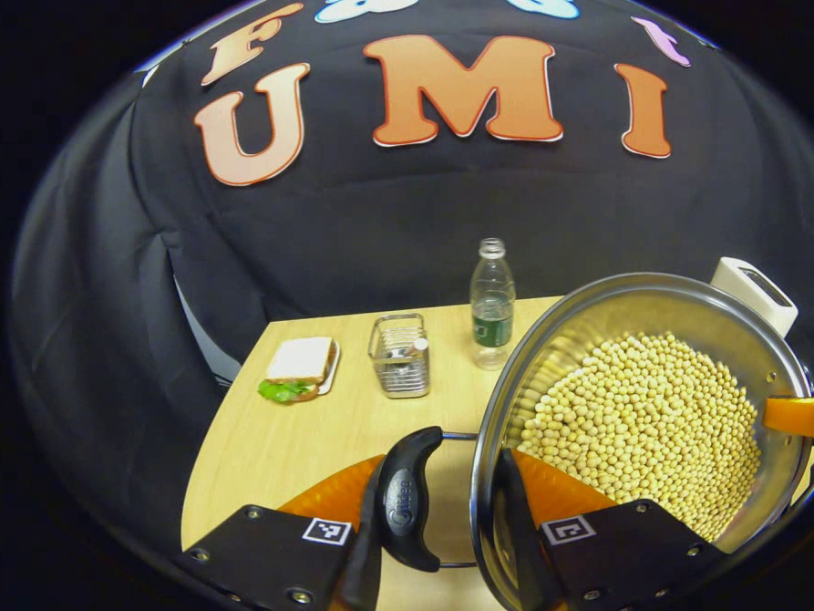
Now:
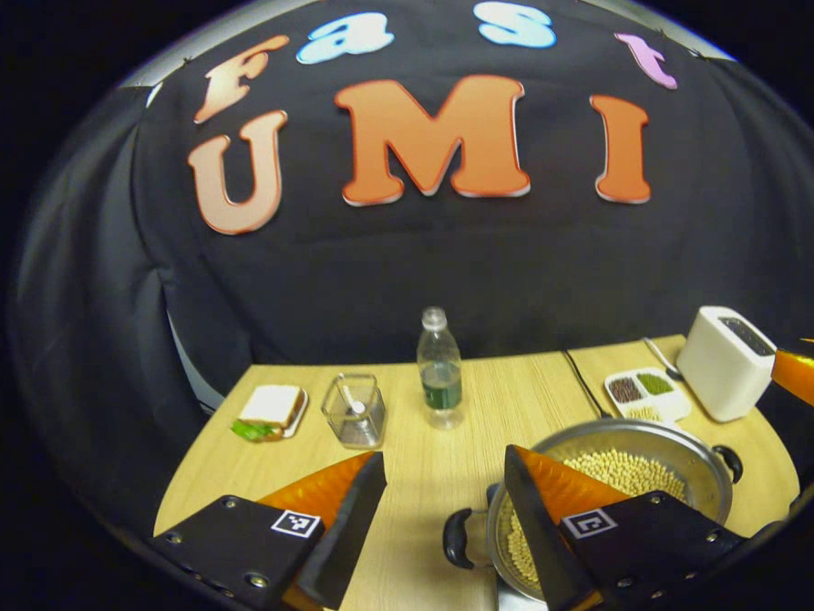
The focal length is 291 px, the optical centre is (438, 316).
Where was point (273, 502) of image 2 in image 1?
on the gripper
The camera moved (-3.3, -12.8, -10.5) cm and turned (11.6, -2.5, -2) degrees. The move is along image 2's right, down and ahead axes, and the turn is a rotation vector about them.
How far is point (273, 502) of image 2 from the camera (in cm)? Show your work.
In image 1: it moves with the camera, so can't triangulate
Estimated depth ≈ 7.3 cm
